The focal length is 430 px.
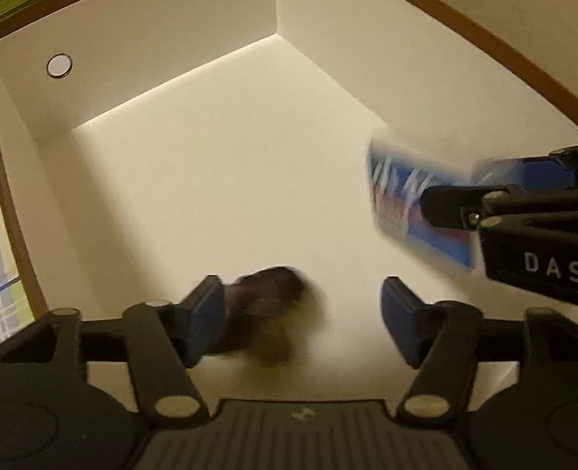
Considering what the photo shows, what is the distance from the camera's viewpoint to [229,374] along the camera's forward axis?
22.1 cm

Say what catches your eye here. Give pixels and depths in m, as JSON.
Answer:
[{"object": "brown box", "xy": [224, 161], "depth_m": 0.290}, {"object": "dark scrunchie", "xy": [267, 312], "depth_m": 0.239}]

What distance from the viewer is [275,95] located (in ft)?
1.058

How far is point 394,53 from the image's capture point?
257 mm

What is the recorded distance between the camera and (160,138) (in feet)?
0.977

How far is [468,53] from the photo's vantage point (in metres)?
0.208

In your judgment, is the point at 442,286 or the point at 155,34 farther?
the point at 155,34

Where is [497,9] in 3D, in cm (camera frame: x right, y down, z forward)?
(37.0, -38.8, 61.1)

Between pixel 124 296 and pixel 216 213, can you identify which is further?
pixel 216 213

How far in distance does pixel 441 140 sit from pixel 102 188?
0.234 meters

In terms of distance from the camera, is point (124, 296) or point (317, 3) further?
point (317, 3)

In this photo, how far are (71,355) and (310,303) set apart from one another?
17.7 cm

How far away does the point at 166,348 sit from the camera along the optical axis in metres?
0.082

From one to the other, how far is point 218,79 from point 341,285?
197mm

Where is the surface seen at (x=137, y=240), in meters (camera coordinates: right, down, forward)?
(-0.095, 0.005, 0.257)

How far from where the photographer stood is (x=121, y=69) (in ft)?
0.951

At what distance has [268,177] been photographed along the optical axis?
0.284 meters

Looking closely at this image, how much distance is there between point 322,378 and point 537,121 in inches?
7.04
